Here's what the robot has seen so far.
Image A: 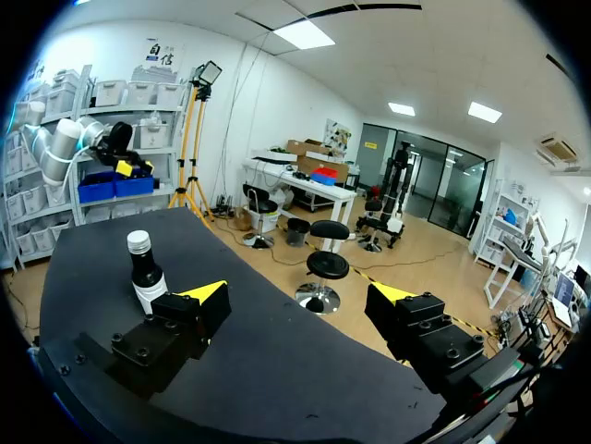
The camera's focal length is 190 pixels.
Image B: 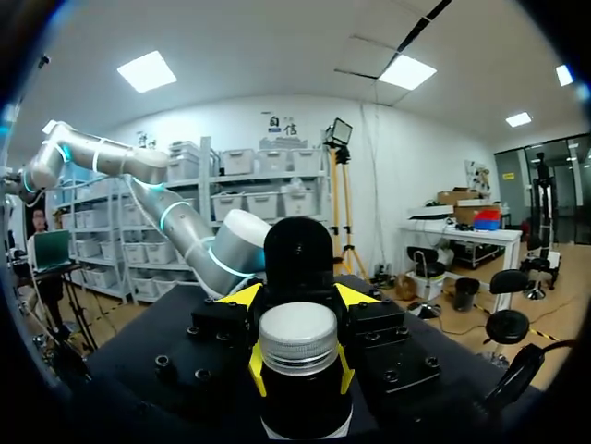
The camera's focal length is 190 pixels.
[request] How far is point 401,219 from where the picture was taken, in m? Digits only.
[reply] 2.42
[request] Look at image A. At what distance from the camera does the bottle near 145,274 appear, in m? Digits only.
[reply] 0.23
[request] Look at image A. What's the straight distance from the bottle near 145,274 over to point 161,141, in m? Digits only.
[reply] 1.72
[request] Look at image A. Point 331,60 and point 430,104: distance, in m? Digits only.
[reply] 1.98
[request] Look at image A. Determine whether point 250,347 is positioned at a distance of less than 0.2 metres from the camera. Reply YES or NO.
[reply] NO
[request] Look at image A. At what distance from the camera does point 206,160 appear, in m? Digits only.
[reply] 2.25
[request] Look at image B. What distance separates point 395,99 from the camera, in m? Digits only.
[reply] 2.20
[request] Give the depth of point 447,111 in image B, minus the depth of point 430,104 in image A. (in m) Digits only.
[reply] -0.35
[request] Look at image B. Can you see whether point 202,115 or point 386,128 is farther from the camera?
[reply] point 386,128
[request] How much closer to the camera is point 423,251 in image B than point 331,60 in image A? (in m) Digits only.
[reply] 0.94
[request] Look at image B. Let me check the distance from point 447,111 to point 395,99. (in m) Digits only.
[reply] 1.09
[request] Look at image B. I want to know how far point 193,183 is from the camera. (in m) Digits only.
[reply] 1.58
